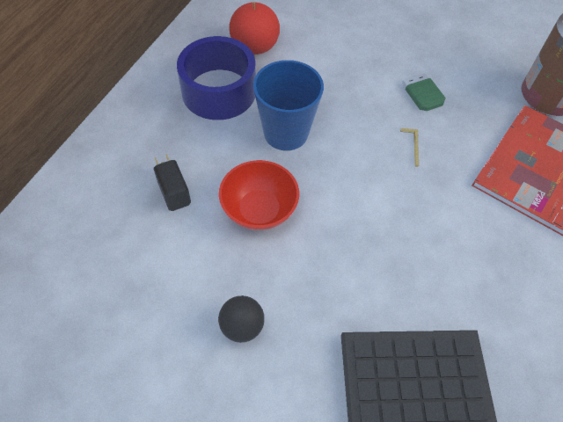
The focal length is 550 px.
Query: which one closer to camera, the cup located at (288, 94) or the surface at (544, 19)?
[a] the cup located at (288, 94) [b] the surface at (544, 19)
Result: [a] the cup located at (288, 94)
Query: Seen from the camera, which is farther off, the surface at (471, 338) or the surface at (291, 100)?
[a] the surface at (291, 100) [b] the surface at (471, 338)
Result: [a] the surface at (291, 100)
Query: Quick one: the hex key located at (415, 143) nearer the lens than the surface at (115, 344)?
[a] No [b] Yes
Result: [a] No
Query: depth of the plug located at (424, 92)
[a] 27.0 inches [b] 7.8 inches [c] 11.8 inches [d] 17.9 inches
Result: [a] 27.0 inches
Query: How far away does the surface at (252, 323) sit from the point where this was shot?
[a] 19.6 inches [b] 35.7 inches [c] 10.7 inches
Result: [a] 19.6 inches
